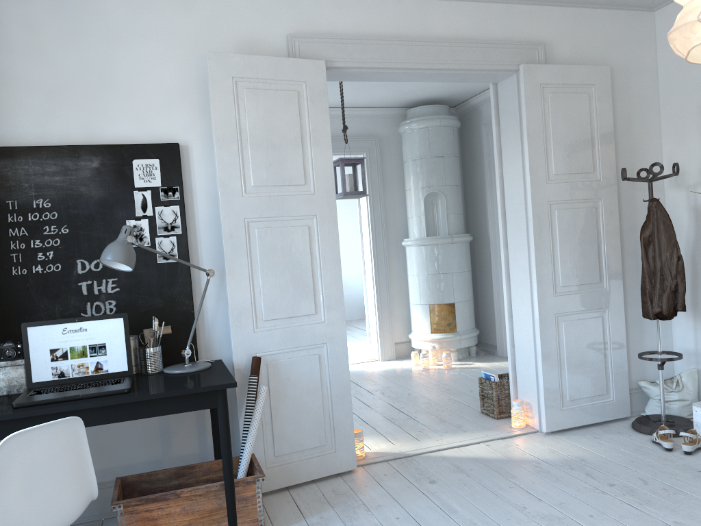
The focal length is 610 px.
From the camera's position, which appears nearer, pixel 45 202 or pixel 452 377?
pixel 45 202

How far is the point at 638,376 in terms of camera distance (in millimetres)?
4190

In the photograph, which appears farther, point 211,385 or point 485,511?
point 485,511

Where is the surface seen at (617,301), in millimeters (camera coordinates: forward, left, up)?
(4020, -1766, -182)

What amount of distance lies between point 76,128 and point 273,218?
42.9 inches

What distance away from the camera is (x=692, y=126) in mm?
3972

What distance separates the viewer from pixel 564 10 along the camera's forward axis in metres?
3.96

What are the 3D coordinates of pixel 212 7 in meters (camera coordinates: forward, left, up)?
(3.28, 0.75, 1.44)

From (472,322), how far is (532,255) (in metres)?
2.80

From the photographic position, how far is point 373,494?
10.4ft

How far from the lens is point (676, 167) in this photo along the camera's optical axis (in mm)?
4123

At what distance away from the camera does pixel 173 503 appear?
2680mm

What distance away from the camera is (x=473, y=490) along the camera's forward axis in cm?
313

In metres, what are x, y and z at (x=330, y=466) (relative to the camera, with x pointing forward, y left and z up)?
(3.42, 0.11, -1.09)

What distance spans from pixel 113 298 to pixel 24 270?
17.1 inches

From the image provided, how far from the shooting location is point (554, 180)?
12.7ft

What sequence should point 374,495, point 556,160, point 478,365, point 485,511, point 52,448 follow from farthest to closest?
point 478,365
point 556,160
point 374,495
point 485,511
point 52,448

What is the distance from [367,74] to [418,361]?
11.6ft

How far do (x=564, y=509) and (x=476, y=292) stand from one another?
435cm

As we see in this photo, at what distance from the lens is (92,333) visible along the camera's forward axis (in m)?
2.77

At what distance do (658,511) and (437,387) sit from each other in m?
2.71

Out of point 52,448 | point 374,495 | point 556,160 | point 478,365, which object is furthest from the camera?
point 478,365

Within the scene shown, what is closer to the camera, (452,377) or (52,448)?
(52,448)
